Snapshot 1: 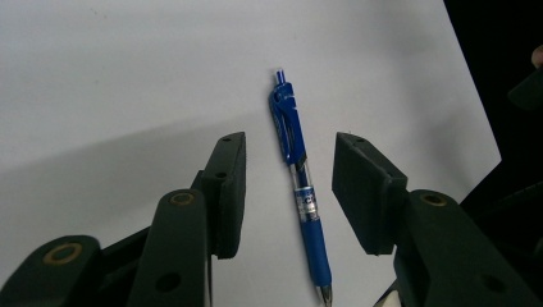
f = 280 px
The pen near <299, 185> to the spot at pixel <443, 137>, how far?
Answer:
Approx. 8.5 inches.
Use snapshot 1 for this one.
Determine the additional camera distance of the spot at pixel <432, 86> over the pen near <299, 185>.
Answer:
Approx. 5.3 inches.
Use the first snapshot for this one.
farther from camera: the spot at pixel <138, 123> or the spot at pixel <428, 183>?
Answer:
The spot at pixel <428, 183>.
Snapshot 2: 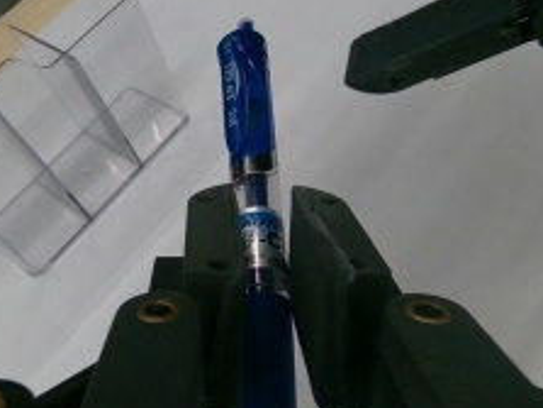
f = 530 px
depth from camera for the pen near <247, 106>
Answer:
Approx. 4.7 inches.
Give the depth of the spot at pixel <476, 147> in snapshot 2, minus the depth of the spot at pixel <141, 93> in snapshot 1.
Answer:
4.9 inches.
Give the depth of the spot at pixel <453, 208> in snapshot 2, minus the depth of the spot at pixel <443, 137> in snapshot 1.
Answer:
-2.2 inches.
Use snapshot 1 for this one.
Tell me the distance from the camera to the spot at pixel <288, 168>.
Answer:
Approx. 6.9 inches.
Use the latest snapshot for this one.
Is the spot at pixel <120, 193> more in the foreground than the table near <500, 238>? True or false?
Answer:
False.
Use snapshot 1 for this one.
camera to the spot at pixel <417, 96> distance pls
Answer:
Approx. 11.2 inches.
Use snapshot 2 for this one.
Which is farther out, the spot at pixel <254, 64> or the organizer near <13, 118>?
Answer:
The organizer near <13, 118>.
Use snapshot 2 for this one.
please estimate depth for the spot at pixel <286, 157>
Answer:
Approx. 11.0 inches.
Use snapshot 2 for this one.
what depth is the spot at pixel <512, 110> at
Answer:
Approx. 10.5 inches.
